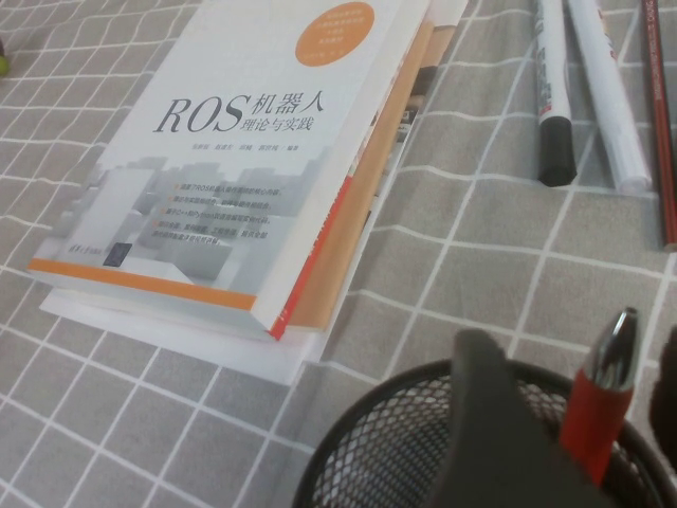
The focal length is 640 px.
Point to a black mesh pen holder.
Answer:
(370, 456)

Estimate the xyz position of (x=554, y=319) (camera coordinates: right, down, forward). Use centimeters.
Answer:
(9.2, 2.4, 26.2)

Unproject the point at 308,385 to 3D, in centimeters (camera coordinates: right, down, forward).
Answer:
(-1.0, 5.8, 29.5)

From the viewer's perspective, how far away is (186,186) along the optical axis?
0.350 m

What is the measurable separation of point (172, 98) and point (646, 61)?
0.273 m

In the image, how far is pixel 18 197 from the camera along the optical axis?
51.6cm

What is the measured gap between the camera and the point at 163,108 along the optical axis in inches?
16.09

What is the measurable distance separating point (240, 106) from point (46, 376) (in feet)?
0.647

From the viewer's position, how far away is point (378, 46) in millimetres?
346

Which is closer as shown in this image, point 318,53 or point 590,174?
point 590,174

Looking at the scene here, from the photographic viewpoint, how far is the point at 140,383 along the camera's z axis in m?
0.346

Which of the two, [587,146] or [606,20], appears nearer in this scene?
[587,146]

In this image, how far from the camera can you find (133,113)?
42.3 cm

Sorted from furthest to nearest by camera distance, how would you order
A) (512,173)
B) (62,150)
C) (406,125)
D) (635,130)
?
1. (62,150)
2. (406,125)
3. (512,173)
4. (635,130)

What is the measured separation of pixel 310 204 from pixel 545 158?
0.363ft

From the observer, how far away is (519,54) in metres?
0.352

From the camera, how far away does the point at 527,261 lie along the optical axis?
0.281 metres

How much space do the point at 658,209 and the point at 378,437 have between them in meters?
0.172
